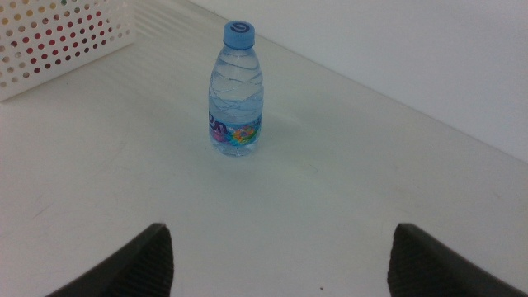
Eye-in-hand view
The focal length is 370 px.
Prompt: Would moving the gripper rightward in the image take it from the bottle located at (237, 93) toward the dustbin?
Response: no

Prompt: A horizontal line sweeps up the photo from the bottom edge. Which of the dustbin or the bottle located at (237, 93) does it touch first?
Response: the bottle

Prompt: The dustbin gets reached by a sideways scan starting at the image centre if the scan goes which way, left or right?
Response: left

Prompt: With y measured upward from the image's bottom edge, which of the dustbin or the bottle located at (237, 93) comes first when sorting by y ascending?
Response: the bottle

